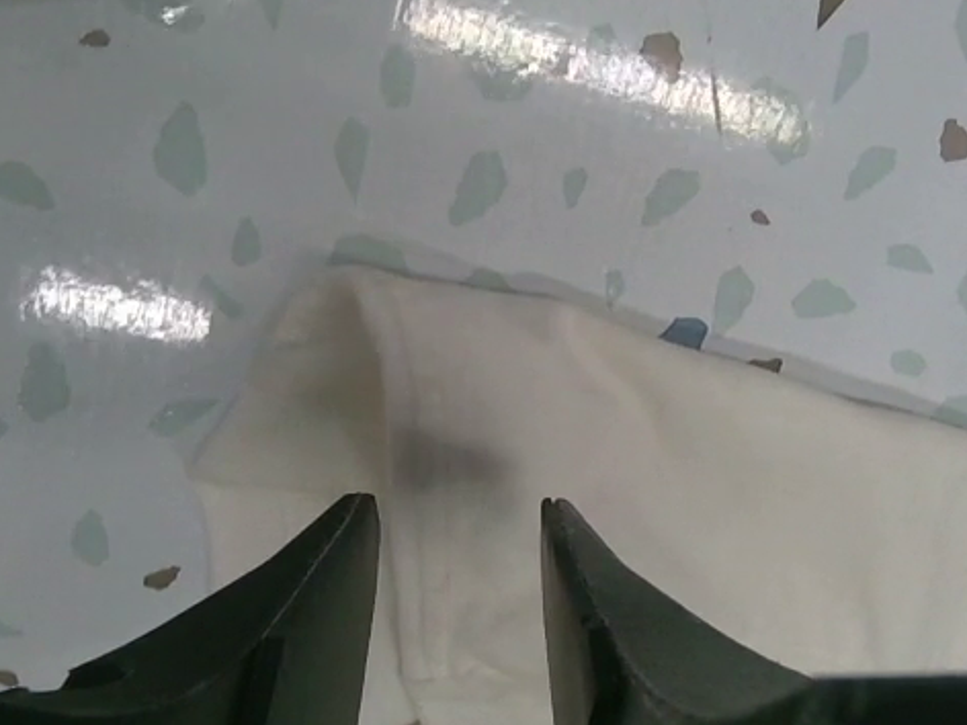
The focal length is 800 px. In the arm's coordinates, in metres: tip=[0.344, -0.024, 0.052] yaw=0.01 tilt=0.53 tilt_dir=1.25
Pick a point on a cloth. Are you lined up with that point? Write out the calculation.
Cloth: at (849, 537)
Spot straight below the gripper: (430, 429)
Error right in the image ≈ 0.119 m
Error up in the image ≈ -0.044 m
Image right, in the arm's axes = (cos(yaw), sin(yaw)) = (cos(0.01), sin(0.01)) = (1.000, 0.010)
Image up, in the arm's axes = (-sin(yaw), cos(yaw)) = (-0.010, 1.000)
Move = error right × image right + error up × image up = 0.119 × (1.000, 0.010) + (-0.044) × (-0.010, 1.000) = (0.119, -0.043) m
Target = tip + move = (0.344, -0.024) + (0.119, -0.043) = (0.463, -0.067) m
Length of the move = √(0.119² + (-0.043)²) = 0.127 m
Lined up (within 0.02 m)? 0.127 ≥ 0.02, so no
